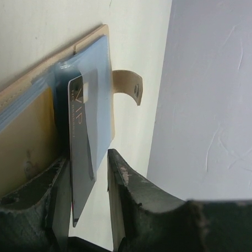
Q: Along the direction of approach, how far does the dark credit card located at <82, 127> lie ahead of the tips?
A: 0.7 centimetres
